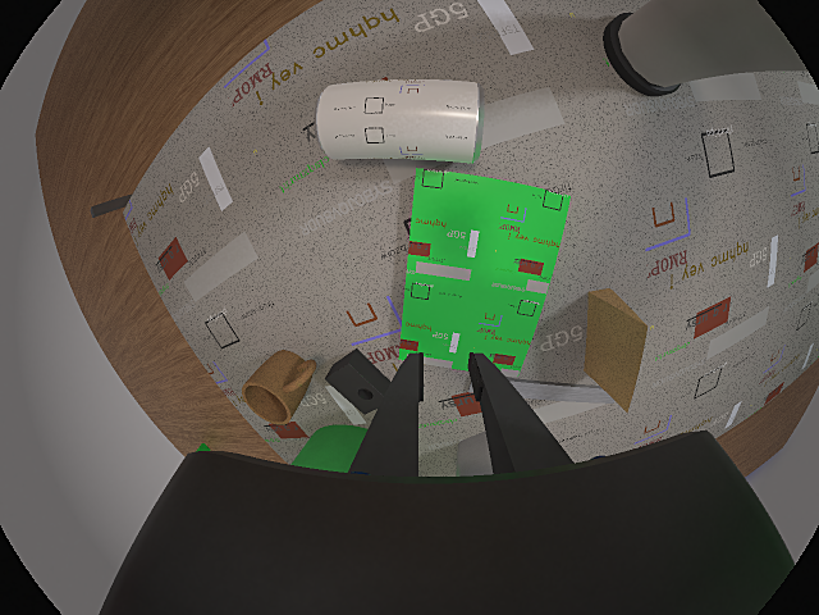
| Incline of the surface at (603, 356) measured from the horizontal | 71 deg |
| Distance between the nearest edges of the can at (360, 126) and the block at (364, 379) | 21.1 centimetres |
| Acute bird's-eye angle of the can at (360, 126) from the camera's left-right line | 2 deg |
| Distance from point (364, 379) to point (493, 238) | 20.6 centimetres |
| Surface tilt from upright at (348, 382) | 90 deg |
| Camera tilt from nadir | 29 deg |
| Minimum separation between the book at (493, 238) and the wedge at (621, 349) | 5.1 centimetres |
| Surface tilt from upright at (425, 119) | 80 deg |
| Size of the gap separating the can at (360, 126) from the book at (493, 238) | 1.2 centimetres |
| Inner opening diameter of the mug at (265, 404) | 6.3 centimetres |
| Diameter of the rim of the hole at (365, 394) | 1.9 centimetres |
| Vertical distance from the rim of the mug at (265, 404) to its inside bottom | 6.7 centimetres |
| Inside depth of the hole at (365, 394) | 1.5 centimetres |
